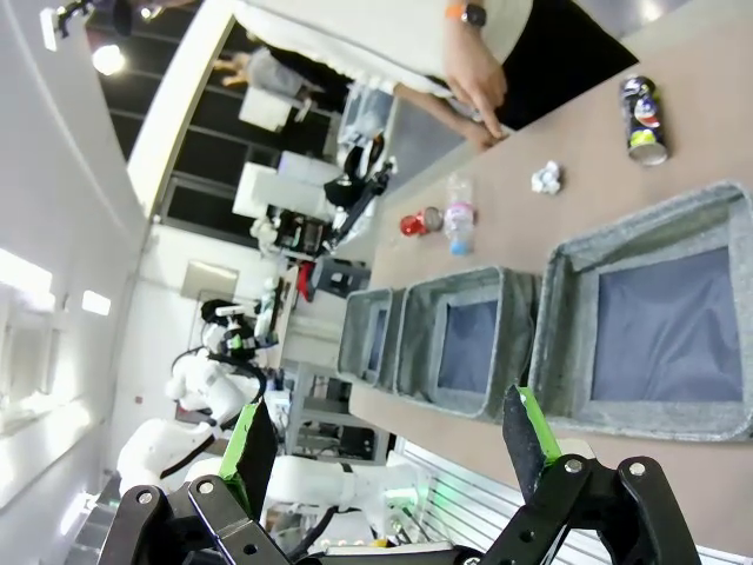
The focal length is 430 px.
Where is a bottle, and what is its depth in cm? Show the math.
Location: (461, 212)
Endpoints: (445, 215), (474, 215)
Apparent size = 474 − 445 = 29 px
Real size ≈ 5.7 cm
Depth = focal length × real size / apparent size = 430 × 5.7 / 29 = 84.5 cm
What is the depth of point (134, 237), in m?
4.962
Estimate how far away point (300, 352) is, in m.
3.064
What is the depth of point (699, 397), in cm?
33.4
